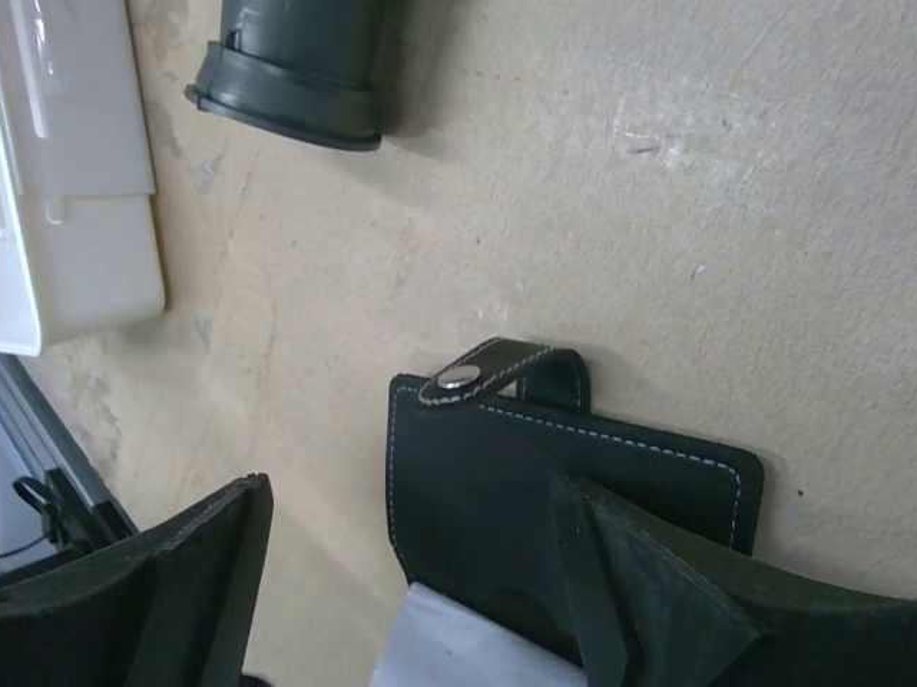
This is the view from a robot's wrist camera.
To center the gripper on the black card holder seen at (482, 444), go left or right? Right
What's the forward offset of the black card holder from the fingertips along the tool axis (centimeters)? Roughly 1.8 cm
